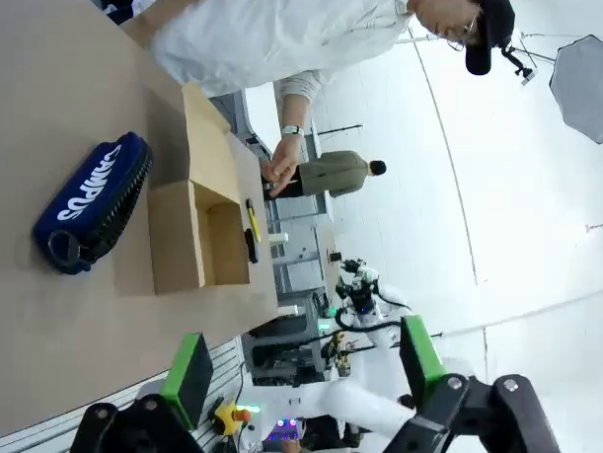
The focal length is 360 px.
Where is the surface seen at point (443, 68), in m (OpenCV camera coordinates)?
(1.838, -2.043, 4.074)

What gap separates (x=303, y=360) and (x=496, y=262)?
262.1cm

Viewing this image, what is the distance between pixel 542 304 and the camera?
358.4cm

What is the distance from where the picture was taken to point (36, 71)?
1.077 feet

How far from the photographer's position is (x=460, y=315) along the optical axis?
151.88 inches

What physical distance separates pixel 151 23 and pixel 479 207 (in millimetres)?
4076

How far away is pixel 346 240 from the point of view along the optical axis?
424.3 cm

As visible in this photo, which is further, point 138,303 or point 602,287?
point 602,287

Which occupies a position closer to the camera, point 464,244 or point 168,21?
point 168,21

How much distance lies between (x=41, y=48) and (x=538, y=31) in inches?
215.06

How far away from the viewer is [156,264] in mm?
557

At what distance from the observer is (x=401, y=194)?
13.573ft

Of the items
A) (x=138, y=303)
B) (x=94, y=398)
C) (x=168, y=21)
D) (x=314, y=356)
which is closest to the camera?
(x=94, y=398)

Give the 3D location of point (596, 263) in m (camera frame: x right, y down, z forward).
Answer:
(3.721, 0.449, 3.394)

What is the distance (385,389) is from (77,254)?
102.04 inches

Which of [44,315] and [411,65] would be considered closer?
[44,315]

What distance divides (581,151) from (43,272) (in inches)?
203.42

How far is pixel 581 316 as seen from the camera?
339.5 centimetres

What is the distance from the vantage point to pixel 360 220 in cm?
422.5

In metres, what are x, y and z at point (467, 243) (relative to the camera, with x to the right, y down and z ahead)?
(1.951, 0.194, 3.908)

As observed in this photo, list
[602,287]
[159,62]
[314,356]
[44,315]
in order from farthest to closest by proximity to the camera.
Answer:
[602,287], [314,356], [159,62], [44,315]

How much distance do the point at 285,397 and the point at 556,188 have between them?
4.272 meters

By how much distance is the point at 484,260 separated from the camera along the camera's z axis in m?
3.844
